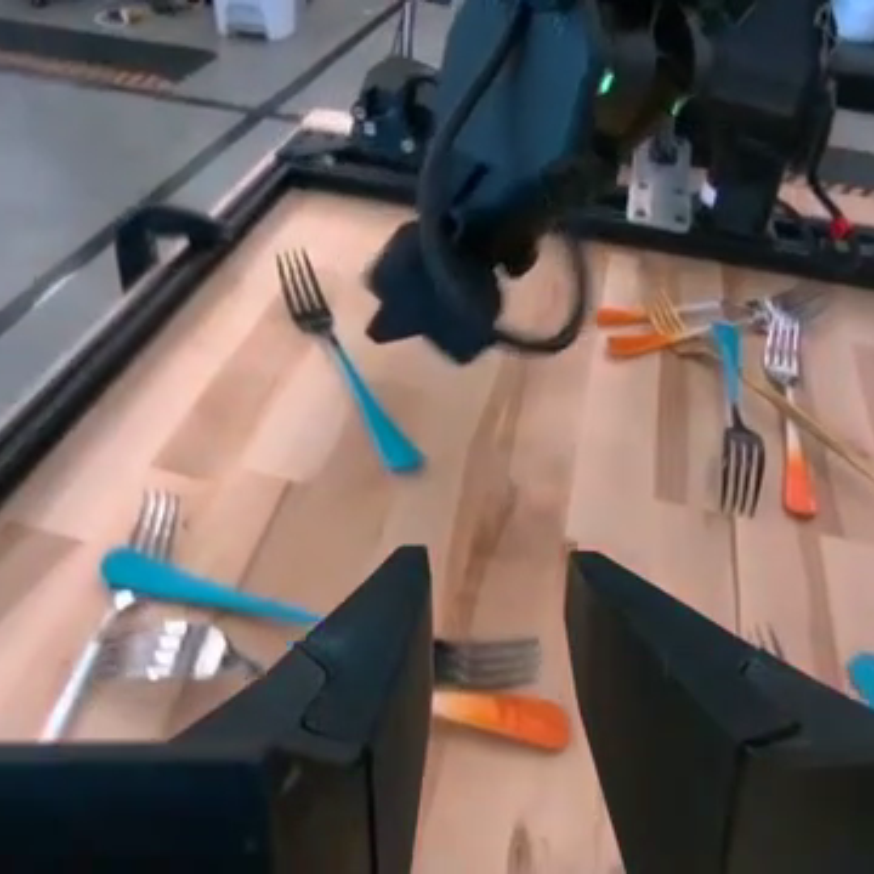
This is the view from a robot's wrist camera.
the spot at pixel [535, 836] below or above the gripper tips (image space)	Below.
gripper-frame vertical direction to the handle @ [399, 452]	Down.
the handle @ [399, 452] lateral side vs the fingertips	Left.
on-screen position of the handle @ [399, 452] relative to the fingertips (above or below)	Above.
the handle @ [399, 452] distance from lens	43.2 cm.
